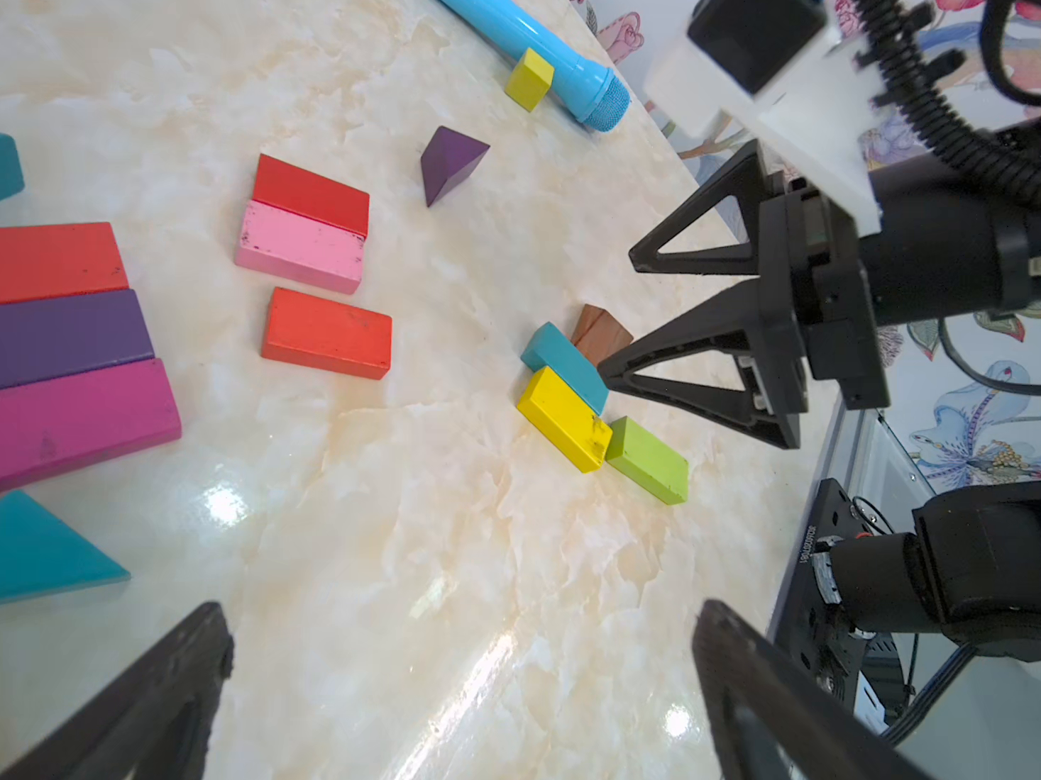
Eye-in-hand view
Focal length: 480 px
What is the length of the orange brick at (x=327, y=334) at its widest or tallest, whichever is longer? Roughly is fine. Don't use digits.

Six centimetres.

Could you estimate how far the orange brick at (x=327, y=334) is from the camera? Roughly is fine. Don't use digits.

Twenty-three centimetres.

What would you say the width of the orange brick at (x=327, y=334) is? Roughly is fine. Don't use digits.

Three centimetres.

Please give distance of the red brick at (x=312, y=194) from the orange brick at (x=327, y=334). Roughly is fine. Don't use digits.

Eight centimetres.

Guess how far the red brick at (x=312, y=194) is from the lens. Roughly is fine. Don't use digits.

Twenty-six centimetres.

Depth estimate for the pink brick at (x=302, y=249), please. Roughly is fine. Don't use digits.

Twenty-four centimetres.

